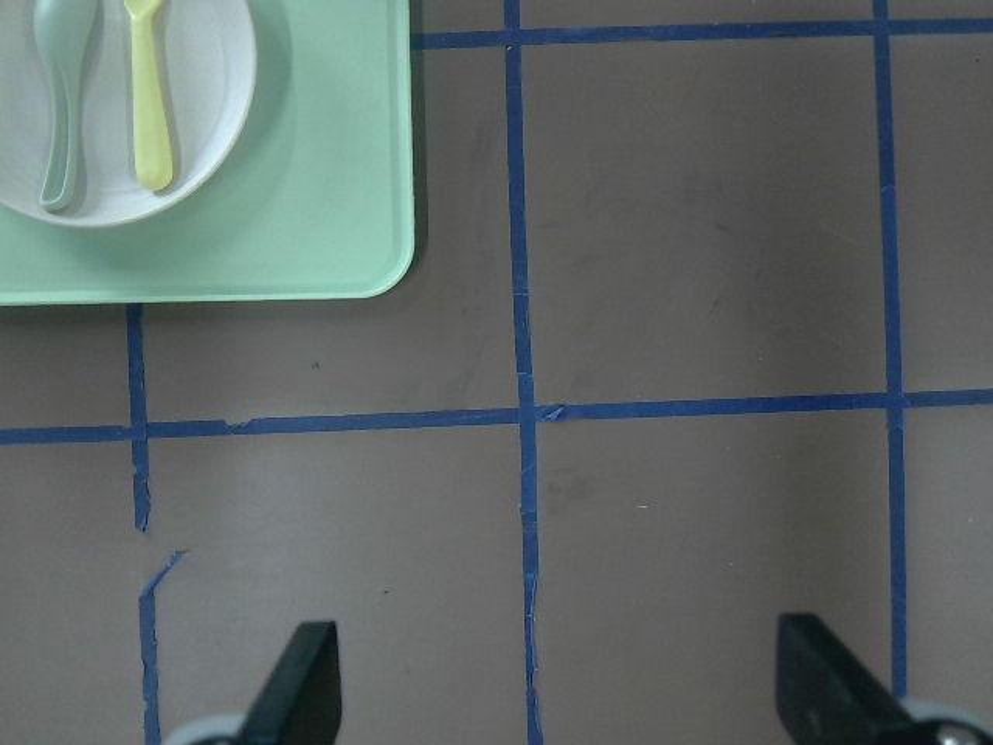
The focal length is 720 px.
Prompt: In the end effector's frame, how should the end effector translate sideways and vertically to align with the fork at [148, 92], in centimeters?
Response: left 22.8 / up 20.0

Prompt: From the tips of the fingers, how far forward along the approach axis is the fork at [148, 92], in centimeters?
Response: 29.6

